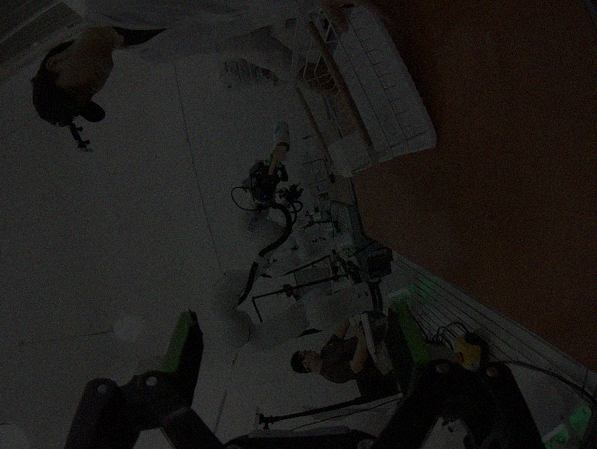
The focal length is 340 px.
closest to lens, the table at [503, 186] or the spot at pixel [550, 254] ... The spot at pixel [550, 254].
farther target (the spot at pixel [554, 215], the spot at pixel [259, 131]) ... The spot at pixel [259, 131].
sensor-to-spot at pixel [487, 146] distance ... 16.0 inches.
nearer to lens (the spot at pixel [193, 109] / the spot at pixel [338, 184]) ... The spot at pixel [338, 184].
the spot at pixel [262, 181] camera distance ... 44.6 inches.
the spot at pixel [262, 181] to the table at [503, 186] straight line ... 33.4 inches.
